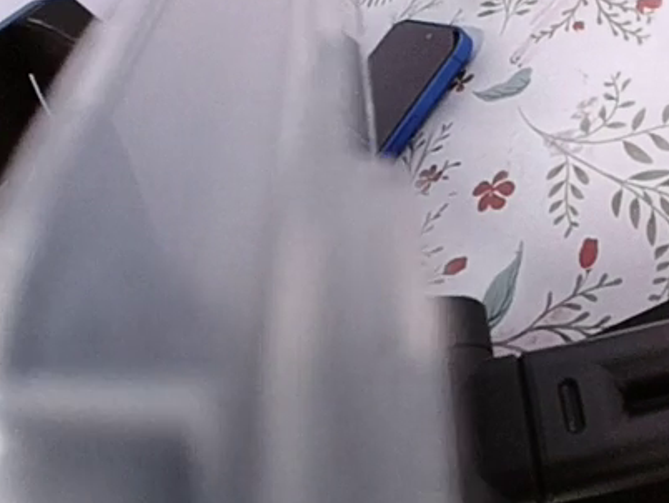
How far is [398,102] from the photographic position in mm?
243

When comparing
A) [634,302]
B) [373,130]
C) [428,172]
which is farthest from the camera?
[373,130]

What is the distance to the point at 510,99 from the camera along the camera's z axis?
205 millimetres

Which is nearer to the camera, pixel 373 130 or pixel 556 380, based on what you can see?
pixel 556 380

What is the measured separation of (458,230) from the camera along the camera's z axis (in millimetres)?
194

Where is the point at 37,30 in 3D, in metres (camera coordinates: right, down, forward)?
(-0.093, -0.071, 0.153)

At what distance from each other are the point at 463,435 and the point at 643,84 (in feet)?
0.459

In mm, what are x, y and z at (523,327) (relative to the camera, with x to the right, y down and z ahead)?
(54, 21, 156)

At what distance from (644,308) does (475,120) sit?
0.110 metres

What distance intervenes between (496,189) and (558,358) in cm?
11.9

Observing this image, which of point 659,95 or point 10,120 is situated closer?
point 659,95

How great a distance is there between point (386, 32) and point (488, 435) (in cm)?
25.1

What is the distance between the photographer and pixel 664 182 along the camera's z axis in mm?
140

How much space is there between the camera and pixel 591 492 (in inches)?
2.79

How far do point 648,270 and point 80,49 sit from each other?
0.172 m

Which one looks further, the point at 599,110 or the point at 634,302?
the point at 599,110

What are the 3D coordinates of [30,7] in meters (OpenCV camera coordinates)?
(-0.099, -0.082, 0.157)

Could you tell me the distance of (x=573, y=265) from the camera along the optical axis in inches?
5.97

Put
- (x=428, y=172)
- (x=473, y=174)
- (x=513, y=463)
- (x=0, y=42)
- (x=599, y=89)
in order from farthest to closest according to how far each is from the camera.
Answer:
(x=428, y=172), (x=473, y=174), (x=599, y=89), (x=0, y=42), (x=513, y=463)

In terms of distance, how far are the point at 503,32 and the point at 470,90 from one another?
33 mm

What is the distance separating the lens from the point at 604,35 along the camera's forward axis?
181mm

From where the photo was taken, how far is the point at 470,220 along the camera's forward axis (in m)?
0.192

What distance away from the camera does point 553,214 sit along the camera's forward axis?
0.544 ft
